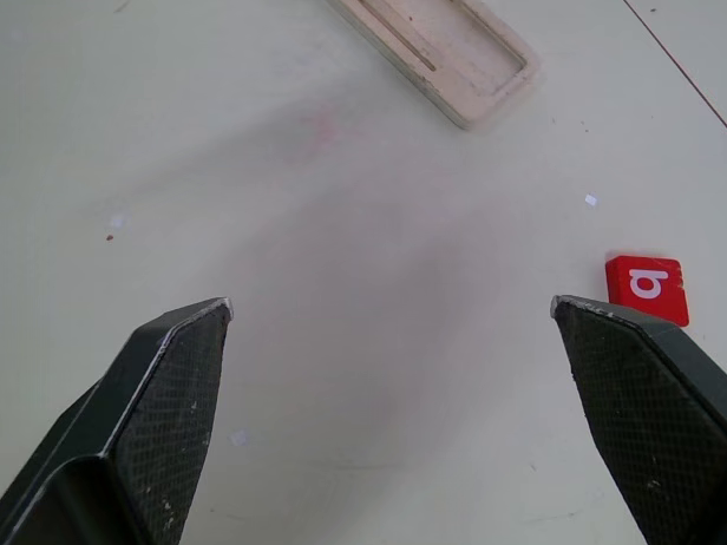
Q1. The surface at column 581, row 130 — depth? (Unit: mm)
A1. 221 mm

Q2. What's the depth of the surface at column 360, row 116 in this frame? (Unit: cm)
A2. 20.7 cm

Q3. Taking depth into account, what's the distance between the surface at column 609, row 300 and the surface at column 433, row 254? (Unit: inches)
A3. 3.1 in

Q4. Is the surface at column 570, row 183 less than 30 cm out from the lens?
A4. Yes

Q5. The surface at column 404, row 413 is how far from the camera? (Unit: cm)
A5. 16.7 cm

